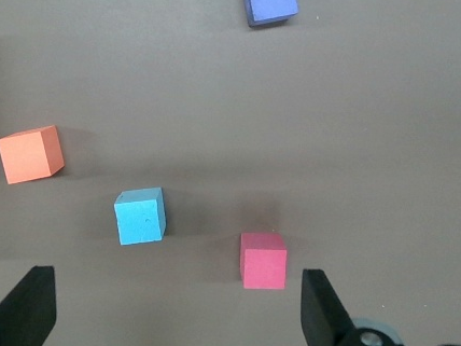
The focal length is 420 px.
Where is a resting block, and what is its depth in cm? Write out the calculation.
Pixel: (262, 250)
Edges: (263, 233), (263, 288)
Size in pixels = 288 - 233 = 55 px
Actual size: about 7.7 cm
Distance = focal length * actual size / size in pixels = 420 * 7.7 / 55 = 58.8 cm
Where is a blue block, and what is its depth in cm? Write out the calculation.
Pixel: (140, 211)
Edges: (137, 189), (143, 242)
Size in pixels = sqrt((143 - 137)^2 + (242 - 189)^2) = 53 px
Actual size: about 7.4 cm
Distance = focal length * actual size / size in pixels = 420 * 7.4 / 53 = 58.6 cm
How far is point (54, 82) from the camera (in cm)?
60.3
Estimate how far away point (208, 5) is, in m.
0.592
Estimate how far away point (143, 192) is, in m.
0.611
